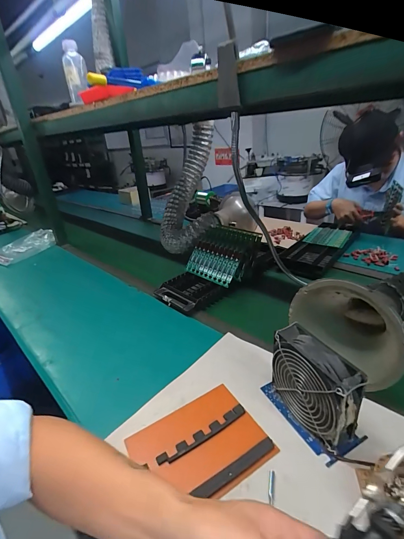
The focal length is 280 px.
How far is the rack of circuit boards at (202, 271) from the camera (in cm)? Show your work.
Opposite edges: (246, 231), (177, 310)
Actual span ≈ 28.2 cm
Span in the image = √((246 − 177)² + (310 − 231)²) = 105 px
Depth = focal length × actual span ÷ span in the image = 280 × 28.2 ÷ 105 = 75.2 cm
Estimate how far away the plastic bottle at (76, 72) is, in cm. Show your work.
Opposite edges: (67, 39), (81, 103)
Actual span ≈ 20.0 cm
Span in the image = √((81 − 67)² + (103 − 39)²) = 66 px
Depth = focal length × actual span ÷ span in the image = 280 × 20.0 ÷ 66 = 84.8 cm
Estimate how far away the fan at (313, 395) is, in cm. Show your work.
Opposite edges: (273, 346), (357, 422)
Actual span ≈ 15.6 cm
Span in the image = √((357 − 273)² + (422 − 346)²) = 113 px
Depth = focal length × actual span ÷ span in the image = 280 × 15.6 ÷ 113 = 38.7 cm
